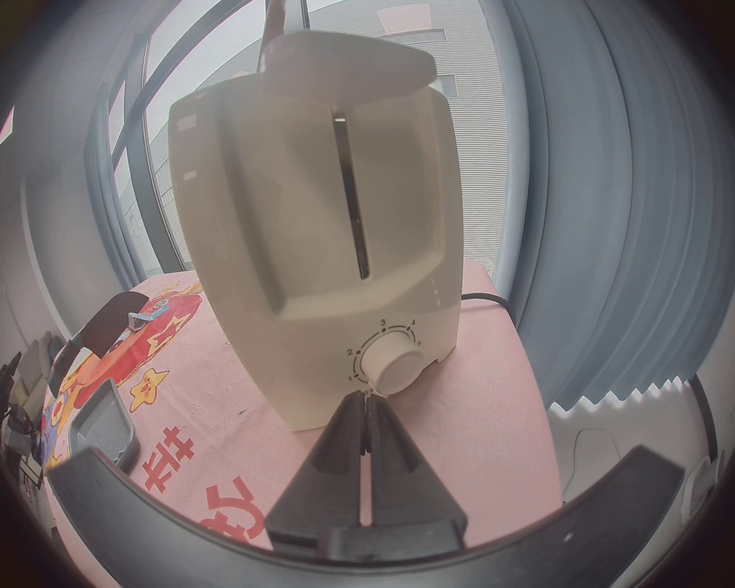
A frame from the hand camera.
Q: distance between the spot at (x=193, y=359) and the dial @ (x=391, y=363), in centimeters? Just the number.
21.6
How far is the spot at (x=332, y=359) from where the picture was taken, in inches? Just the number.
3.3
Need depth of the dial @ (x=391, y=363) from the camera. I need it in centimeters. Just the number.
8.1
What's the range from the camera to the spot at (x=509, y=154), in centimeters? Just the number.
29.8
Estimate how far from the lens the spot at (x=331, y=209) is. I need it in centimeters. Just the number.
6.5
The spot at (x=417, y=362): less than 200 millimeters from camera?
Yes.
